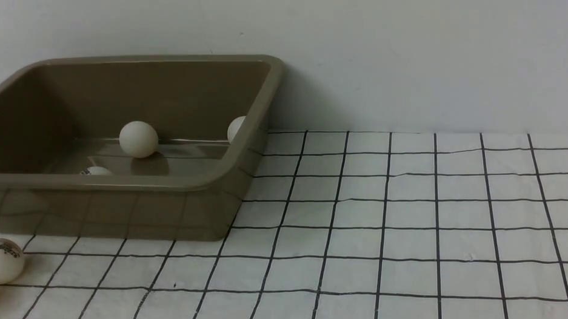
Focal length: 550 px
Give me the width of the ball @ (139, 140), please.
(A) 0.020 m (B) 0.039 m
B
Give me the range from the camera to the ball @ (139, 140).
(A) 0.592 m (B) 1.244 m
A
